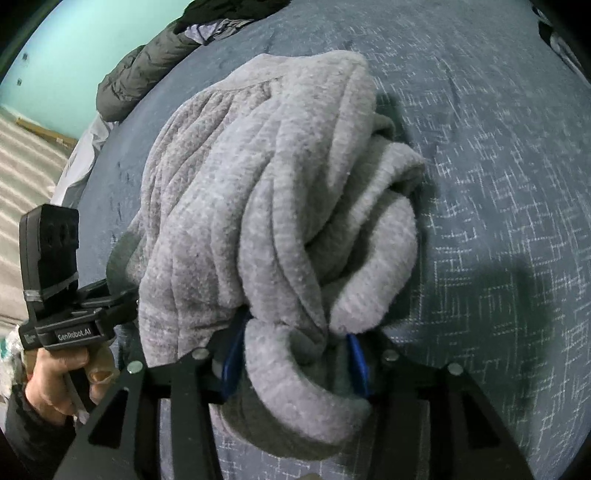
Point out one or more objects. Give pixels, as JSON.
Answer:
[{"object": "turquoise wall", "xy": [74, 43]}, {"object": "bedspread", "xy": [499, 185]}, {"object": "dark padded jacket", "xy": [148, 69]}]

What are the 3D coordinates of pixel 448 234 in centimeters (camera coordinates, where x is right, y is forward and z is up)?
(7.6, 9.3, 0.8)

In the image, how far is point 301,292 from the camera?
0.267 ft

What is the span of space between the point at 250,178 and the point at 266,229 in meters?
0.022

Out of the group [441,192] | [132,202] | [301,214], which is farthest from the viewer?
[132,202]

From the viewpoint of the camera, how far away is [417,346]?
8.6 cm

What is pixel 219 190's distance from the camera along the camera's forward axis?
83 mm

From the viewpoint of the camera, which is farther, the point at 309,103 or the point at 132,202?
the point at 132,202

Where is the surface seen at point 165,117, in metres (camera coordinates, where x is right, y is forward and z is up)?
(-0.247, 0.326, 0.254)

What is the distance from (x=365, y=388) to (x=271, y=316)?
0.044 m

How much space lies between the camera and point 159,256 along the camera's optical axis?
0.090m

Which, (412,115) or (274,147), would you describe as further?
(412,115)

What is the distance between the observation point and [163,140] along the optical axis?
5.56 inches

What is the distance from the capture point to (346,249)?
0.091m

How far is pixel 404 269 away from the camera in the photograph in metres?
0.084

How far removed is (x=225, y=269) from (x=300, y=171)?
0.153ft

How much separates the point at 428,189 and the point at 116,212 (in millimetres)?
443

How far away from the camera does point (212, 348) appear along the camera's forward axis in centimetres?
7.9
